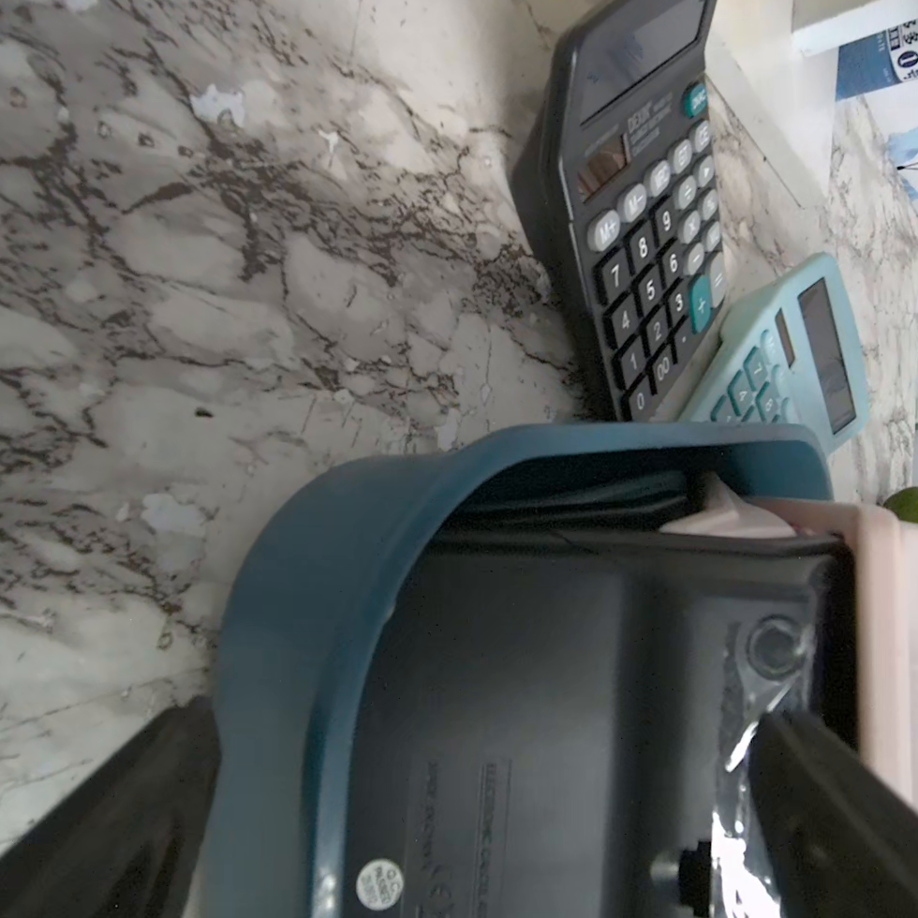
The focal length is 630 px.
In 'the black calculator at (546, 687) is ___ the camera than the light blue calculator at (790, 354)', which phrase, farther from or closer to, would make the sentence wrong? Farther from
Rotating the picture 90 degrees counterclockwise, which would sit farther left, the black calculator at (546, 687) or the light blue calculator at (790, 354)? The light blue calculator
If someone denied that the black calculator at (546, 687) is nearer the camera than the light blue calculator at (790, 354), would they be right or wrong? Wrong
Which border of the image, right or left, is farther from the light blue calculator at (790, 354)? Left
